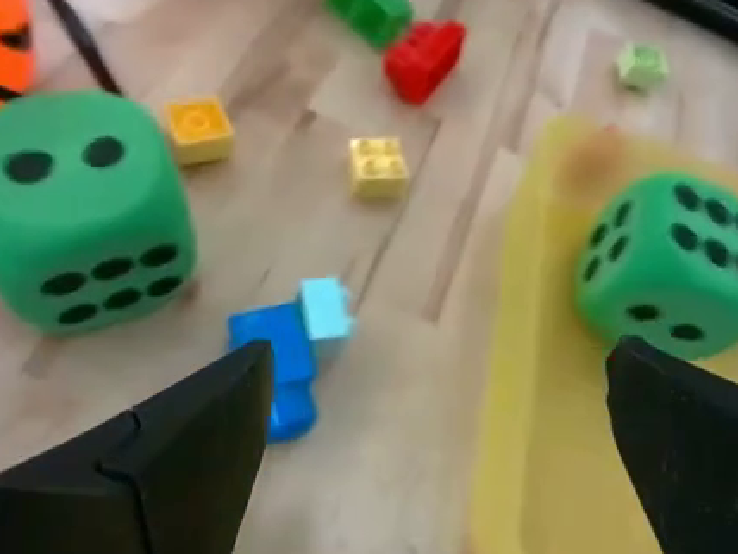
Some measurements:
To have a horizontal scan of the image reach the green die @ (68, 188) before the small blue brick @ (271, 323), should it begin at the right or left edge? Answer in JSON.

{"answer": "left"}

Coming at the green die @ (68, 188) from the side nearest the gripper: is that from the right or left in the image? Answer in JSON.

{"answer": "right"}

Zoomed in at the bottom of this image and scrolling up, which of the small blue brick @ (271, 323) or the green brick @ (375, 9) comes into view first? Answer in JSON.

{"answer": "the small blue brick"}

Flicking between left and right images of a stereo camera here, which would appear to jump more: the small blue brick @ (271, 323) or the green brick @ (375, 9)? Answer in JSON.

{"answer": "the small blue brick"}

